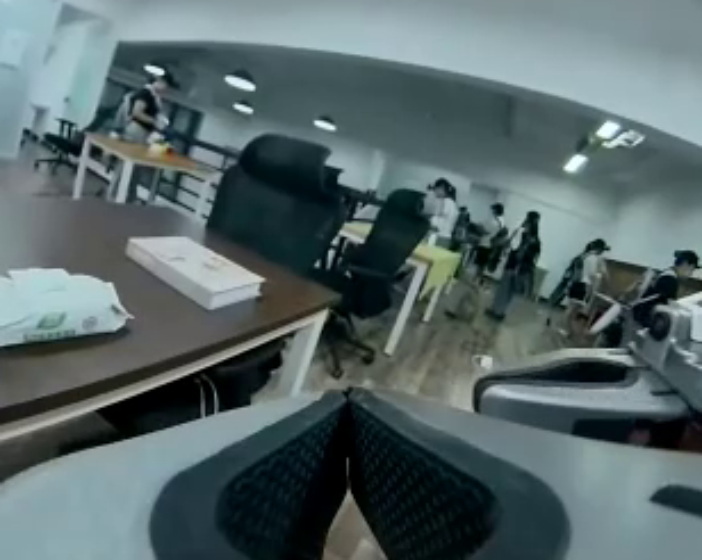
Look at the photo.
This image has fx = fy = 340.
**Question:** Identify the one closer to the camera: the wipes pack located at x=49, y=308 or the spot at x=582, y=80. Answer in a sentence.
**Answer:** It's the wipes pack located at x=49, y=308.

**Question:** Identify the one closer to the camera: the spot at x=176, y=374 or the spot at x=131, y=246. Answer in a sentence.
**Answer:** It's the spot at x=176, y=374.

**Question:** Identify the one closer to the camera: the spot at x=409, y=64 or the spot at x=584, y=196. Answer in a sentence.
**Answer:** It's the spot at x=409, y=64.

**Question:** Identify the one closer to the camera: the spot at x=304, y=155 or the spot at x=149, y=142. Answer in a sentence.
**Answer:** It's the spot at x=304, y=155.

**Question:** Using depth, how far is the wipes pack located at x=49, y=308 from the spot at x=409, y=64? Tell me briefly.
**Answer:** Looks like 2.76 m.

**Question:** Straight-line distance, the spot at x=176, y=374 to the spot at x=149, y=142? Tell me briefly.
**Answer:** Looks like 3.29 m.

